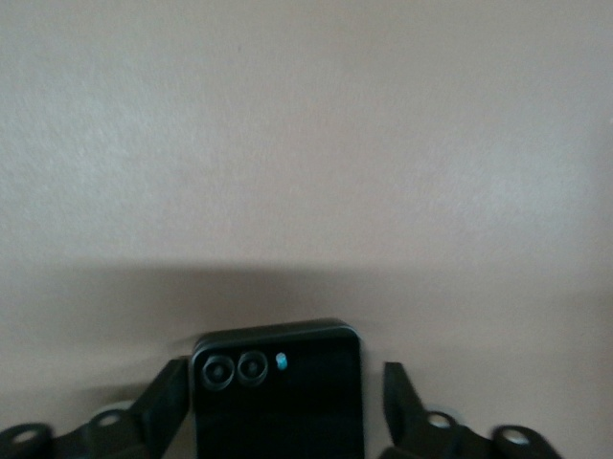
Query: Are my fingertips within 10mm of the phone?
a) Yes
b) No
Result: b)
